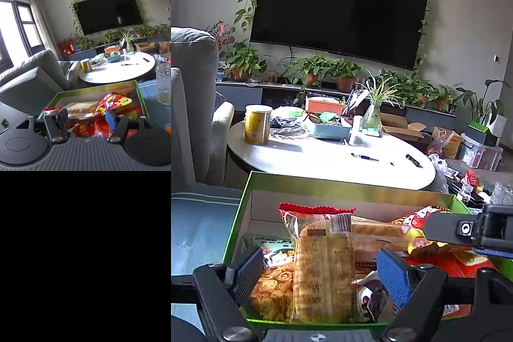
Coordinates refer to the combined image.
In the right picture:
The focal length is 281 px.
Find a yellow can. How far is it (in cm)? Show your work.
Position in the image: (257, 124)
Opposite edges: (244, 123), (269, 125)
Size in pixels = √((269 − 244)² + (125 − 123)²) = 25 px
Actual size ≈ 7.4 cm
Depth = focal length × actual size ÷ size in pixels = 281 × 7.4 ÷ 25 = 83.2 cm
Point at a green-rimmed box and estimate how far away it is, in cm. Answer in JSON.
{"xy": [281, 182], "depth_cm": 30.1}
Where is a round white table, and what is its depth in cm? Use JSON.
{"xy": [337, 165], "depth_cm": 76.3}
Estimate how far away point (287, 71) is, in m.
2.12
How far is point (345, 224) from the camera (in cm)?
18.5
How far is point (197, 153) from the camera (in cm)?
51.1
